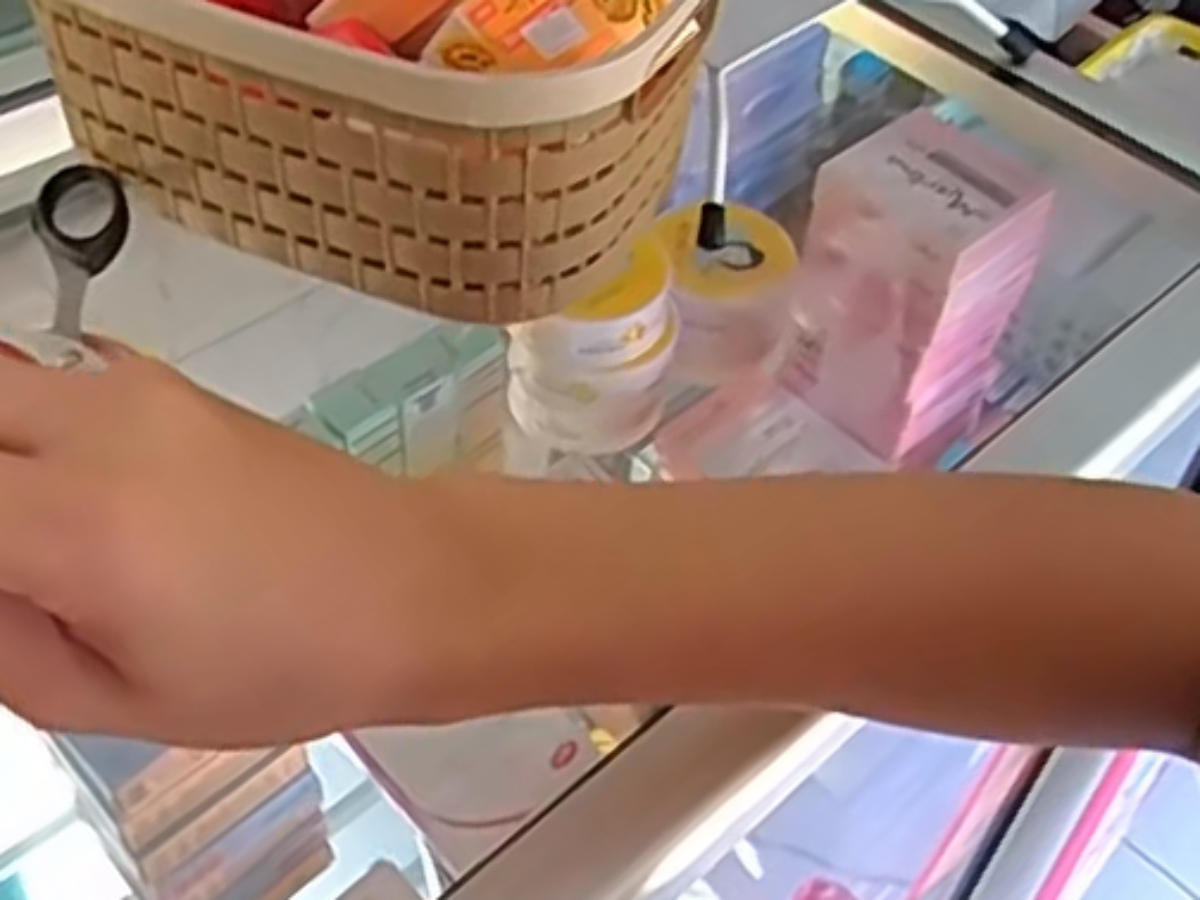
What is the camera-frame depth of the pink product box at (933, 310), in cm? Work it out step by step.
Edge pixels: (966, 129), (843, 434)
Physical size across the line of sight ≈ 15.2 cm
Size in pixels = √((966 − 843)² + (434 − 129)²) = 329 px
Focal length ≈ 1370 px
Depth = focal length × physical size ÷ size in pixels = 1370 × 15.2 ÷ 329 = 63.3 cm
